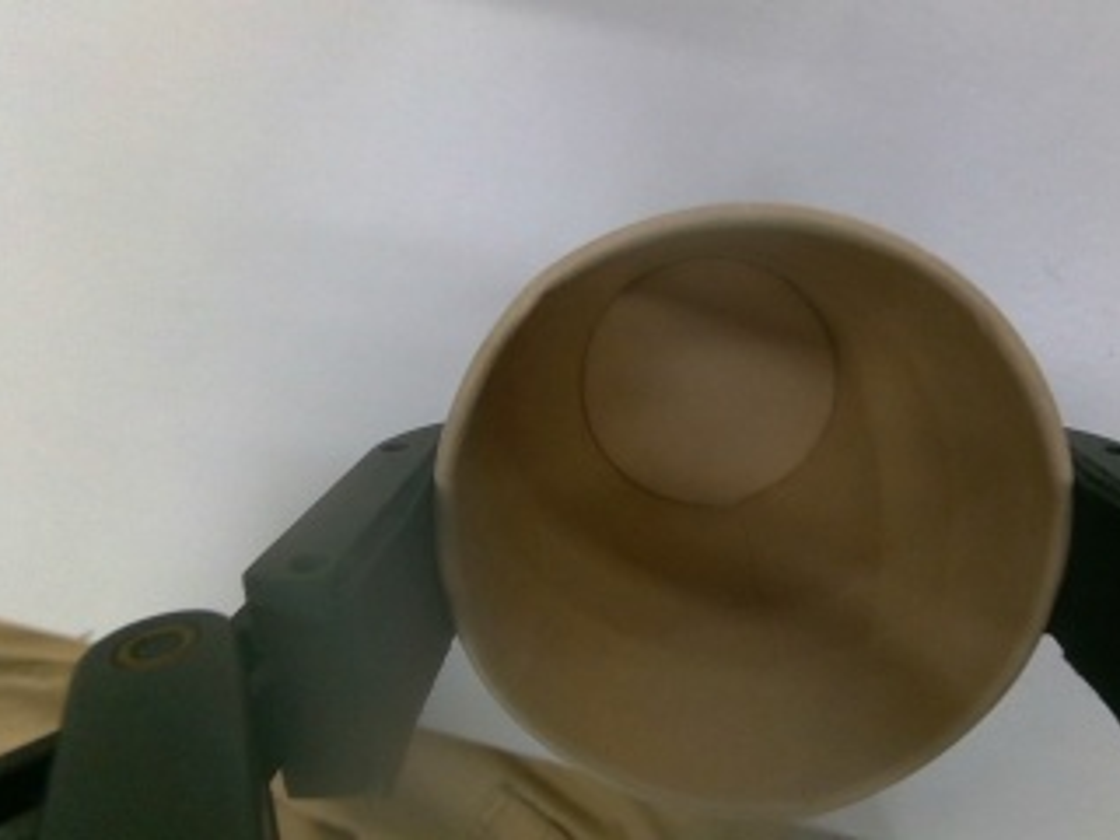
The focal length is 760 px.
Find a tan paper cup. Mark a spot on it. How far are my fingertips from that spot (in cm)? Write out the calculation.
Where the fingertips would meet: pixel (734, 463), depth ≈ 11.2 cm
Tan paper cup: pixel (754, 481), depth ≈ 18.0 cm
Ahead = object depth − fingertip depth = 18.0 − 11.2 = 6.8 cm
Right of the fingertips ≈ 1.0 cm
Down from the fingertips ≈ 0.8 cm
Straight-line distance = √(ahead² + right² + down²) = √(6.8² + 1.0² + 0.8²) = 6.9 cm
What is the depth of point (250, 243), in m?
0.206
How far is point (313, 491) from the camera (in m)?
0.226
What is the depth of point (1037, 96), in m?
0.192
